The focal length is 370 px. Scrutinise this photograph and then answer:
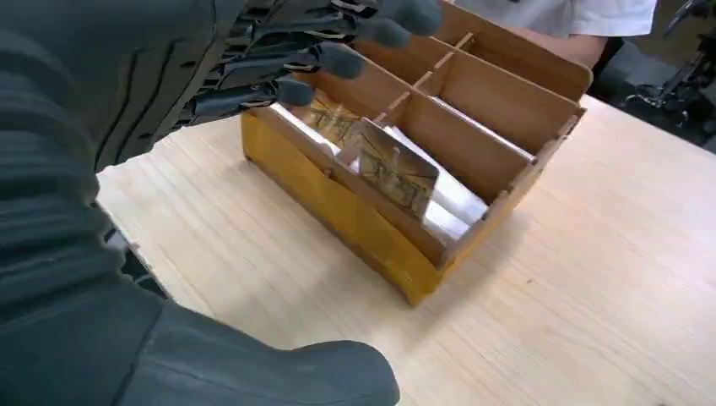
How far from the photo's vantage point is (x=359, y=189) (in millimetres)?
243

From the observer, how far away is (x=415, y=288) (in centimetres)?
24.9

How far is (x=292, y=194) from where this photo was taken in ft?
1.00

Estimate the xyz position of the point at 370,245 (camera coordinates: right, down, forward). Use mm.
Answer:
(10, 28, 263)

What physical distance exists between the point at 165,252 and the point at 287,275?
0.09m

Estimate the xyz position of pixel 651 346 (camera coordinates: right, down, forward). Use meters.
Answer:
(0.219, 0.104, 0.269)

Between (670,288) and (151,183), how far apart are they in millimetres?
444

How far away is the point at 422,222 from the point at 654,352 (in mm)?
207

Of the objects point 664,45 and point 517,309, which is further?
point 664,45

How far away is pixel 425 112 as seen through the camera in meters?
0.27

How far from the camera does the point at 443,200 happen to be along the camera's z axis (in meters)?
0.25

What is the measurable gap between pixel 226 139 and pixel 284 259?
14.3 cm

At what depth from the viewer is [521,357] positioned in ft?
0.81

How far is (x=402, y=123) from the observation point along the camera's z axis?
284 mm

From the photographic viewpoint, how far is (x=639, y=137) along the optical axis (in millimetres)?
495

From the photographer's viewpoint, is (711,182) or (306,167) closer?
(306,167)

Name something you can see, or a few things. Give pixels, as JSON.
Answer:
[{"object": "card box", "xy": [439, 161]}]

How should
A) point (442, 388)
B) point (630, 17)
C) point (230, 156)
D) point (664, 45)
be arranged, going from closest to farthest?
1. point (442, 388)
2. point (230, 156)
3. point (630, 17)
4. point (664, 45)
